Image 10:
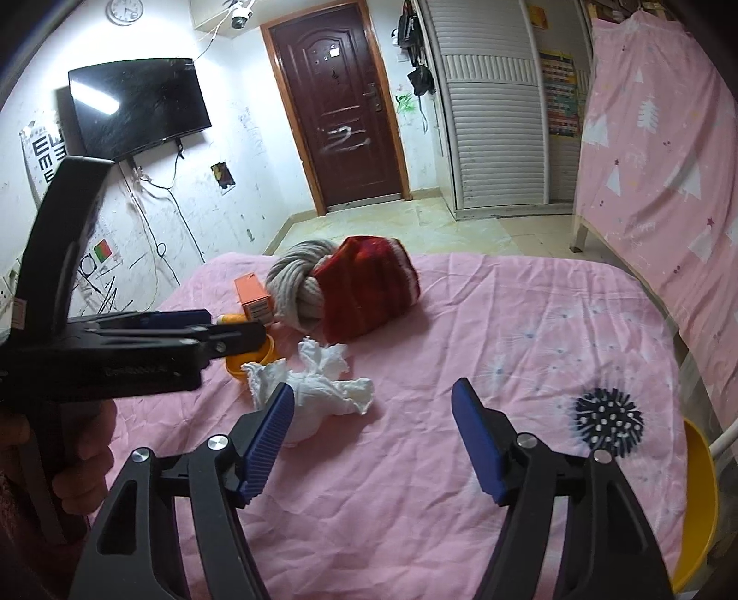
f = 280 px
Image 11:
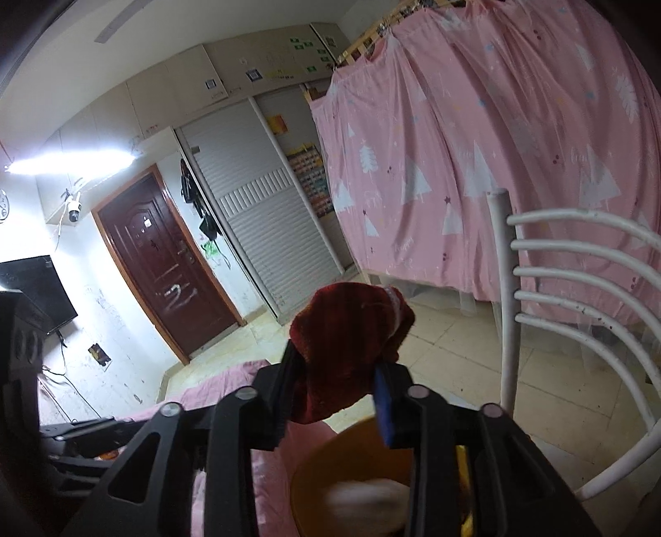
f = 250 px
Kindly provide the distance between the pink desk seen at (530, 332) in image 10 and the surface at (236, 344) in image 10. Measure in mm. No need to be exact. 191
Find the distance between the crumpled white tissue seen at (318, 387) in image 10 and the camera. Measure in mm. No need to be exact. 153
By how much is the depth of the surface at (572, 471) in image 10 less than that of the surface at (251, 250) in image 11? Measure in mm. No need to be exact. 1952
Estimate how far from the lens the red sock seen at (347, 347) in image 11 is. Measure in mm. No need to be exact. 103
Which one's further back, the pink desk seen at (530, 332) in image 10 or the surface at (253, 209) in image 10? surface at (253, 209) in image 10
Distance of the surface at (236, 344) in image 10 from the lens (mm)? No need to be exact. 139
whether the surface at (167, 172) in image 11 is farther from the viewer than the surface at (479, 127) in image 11 yes
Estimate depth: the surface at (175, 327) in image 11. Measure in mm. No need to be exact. 2343
